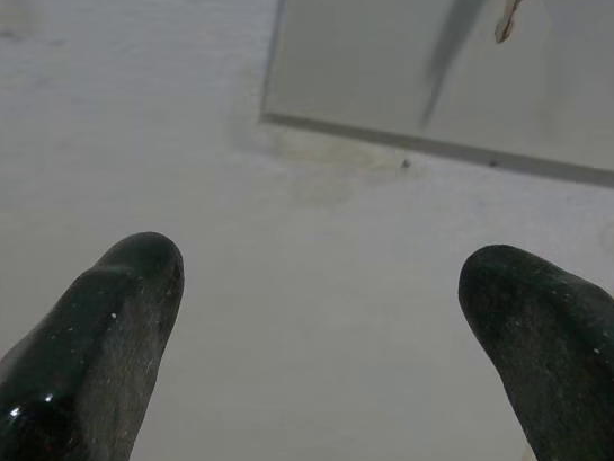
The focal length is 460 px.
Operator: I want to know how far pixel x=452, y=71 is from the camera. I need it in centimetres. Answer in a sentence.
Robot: Pixel x=452, y=71 lies at roughly 27 cm from the camera.
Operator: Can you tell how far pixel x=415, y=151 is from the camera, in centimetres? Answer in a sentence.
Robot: Pixel x=415, y=151 is at a depth of 29 cm.
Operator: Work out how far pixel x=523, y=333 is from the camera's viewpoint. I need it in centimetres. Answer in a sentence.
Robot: Looking through the camera, pixel x=523, y=333 is about 8 cm away.
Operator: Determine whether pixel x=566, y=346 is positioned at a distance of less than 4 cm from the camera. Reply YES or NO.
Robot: NO.
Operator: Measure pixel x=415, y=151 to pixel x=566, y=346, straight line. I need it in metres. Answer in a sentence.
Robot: The estimated distance from pixel x=566, y=346 to pixel x=415, y=151 is 0.23 m.
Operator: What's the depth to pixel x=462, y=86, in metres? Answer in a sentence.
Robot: The range from the camera to pixel x=462, y=86 is 0.27 m.
